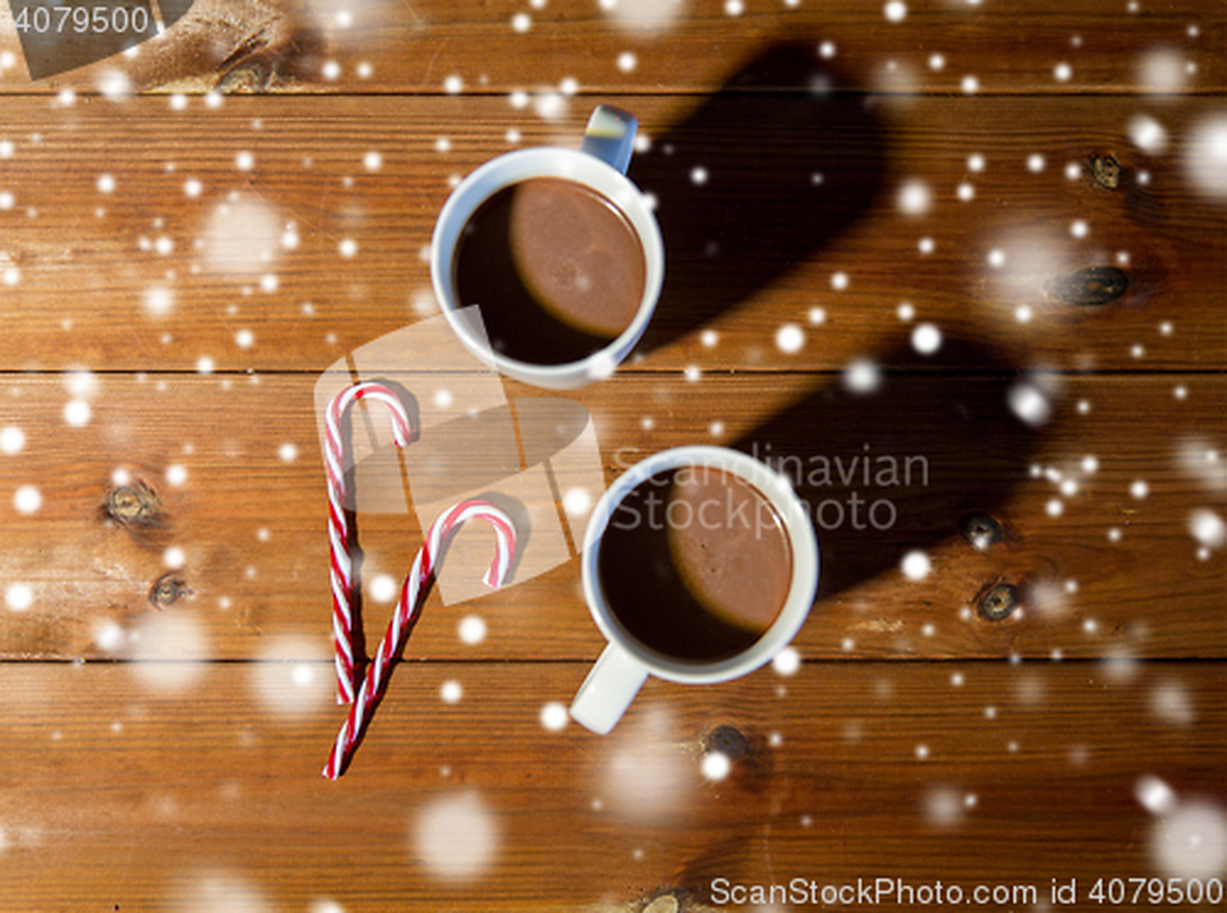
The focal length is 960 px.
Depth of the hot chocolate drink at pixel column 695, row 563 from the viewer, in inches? 14.1
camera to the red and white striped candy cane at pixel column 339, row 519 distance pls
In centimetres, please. 39.2
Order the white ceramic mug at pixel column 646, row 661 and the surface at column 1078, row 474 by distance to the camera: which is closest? white ceramic mug at pixel column 646, row 661
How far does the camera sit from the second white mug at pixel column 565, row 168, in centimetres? 36.3
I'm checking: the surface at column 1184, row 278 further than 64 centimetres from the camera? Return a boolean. False
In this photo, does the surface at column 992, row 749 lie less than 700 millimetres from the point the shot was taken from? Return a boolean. True
